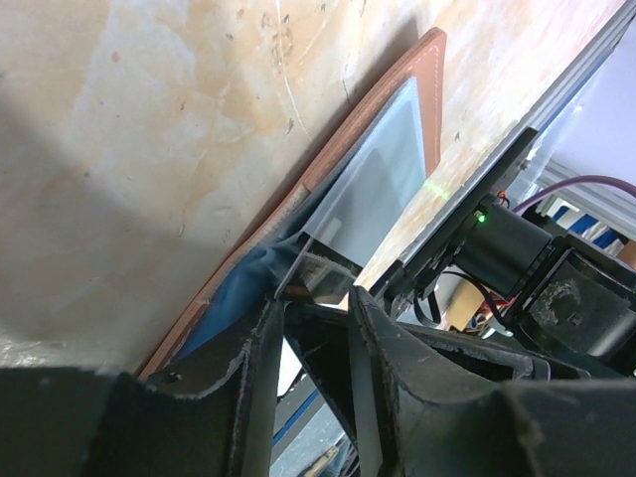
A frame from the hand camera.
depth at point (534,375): 13.2 centimetres
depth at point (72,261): 7.8 centimetres
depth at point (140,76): 6.7 centimetres
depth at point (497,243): 32.8 centimetres
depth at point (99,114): 6.5 centimetres
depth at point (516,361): 13.0 centimetres
